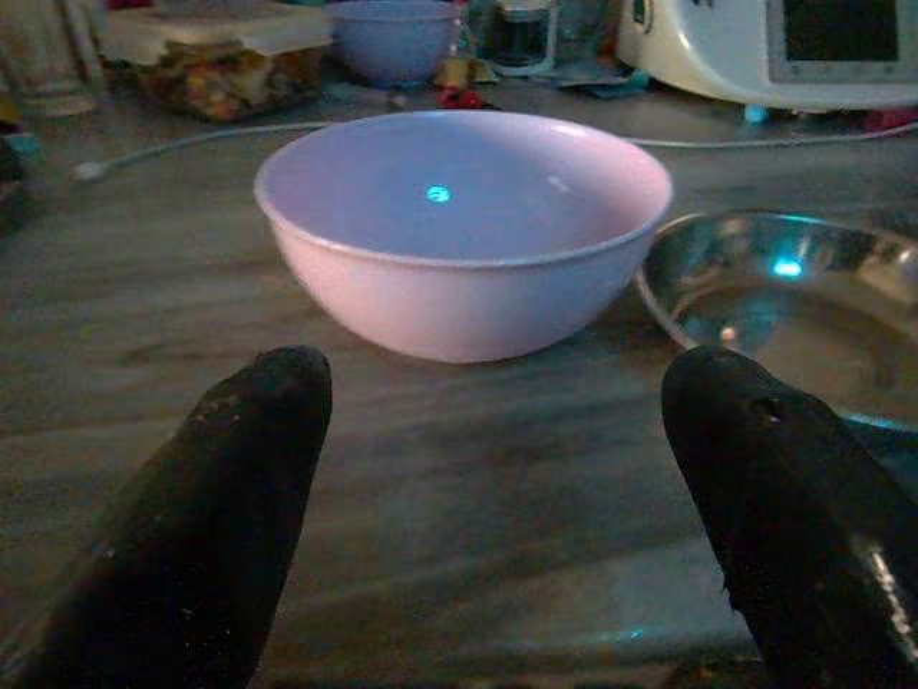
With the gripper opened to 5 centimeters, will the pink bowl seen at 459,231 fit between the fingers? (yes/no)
no

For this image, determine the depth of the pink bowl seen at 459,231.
approx. 24.9 centimeters

